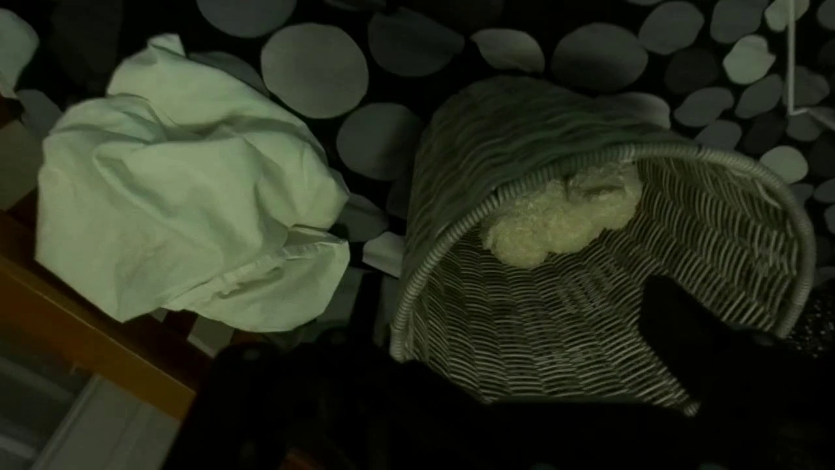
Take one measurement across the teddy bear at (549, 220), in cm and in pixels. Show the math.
Real size ≈ 15.8 cm
Edge pixels: (483, 245), (642, 187)
Size in the image = √((642 − 483)² + (245 − 187)²) = 169 px
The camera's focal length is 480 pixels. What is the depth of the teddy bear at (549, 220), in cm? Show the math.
Depth = focal length × real size ÷ size in the image = 480 × 15.8 ÷ 169 = 44.9 cm
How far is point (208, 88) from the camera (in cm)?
45.2
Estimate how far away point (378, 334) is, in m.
0.134
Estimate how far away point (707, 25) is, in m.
0.445
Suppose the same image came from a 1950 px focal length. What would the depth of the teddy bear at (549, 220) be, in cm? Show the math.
Depth = focal length × real size ÷ size in the image = 1950 × 15.8 ÷ 169 = 182.3 cm
